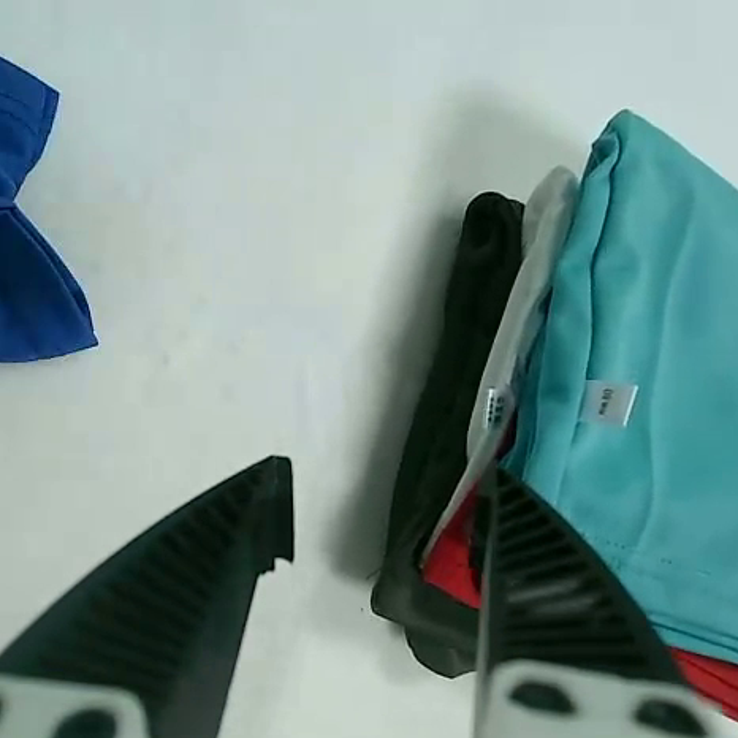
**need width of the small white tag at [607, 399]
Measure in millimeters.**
Somewhere near 14 millimeters.

